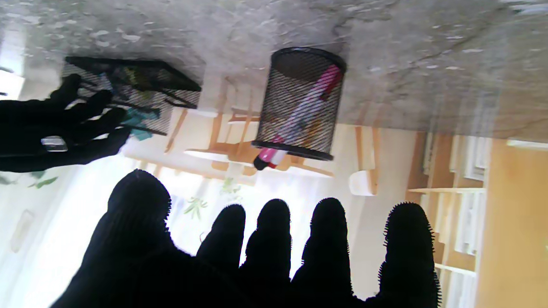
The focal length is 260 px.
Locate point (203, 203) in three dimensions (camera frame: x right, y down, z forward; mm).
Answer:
(-171, 119, 627)

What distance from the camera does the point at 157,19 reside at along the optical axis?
24.4 cm

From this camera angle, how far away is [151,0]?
8.41 inches

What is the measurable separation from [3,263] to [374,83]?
48.97 inches

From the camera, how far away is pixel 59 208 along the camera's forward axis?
823mm

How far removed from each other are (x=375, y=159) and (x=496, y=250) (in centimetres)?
22.3

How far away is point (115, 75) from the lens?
0.415 metres

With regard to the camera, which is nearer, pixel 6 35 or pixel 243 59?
pixel 243 59

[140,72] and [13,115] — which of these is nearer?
[13,115]

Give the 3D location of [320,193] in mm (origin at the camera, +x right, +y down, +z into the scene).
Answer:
(91, 78, 520)

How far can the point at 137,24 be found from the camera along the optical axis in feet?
0.852

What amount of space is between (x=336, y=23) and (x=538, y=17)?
119 millimetres

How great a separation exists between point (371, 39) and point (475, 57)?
83mm

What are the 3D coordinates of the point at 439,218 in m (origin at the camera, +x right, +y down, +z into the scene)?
(0.270, 0.106, 0.433)

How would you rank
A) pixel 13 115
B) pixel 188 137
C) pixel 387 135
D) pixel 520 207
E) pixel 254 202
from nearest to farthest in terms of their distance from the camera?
pixel 13 115
pixel 520 207
pixel 387 135
pixel 254 202
pixel 188 137

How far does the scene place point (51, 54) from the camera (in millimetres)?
421

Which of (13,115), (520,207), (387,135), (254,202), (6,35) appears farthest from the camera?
(254,202)

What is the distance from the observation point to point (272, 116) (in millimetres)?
269

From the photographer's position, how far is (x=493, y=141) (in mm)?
445

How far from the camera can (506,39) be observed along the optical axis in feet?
0.609

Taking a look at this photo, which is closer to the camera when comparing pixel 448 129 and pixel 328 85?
pixel 328 85

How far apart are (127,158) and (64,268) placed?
0.368 m

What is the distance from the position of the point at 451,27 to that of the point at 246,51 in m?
0.180
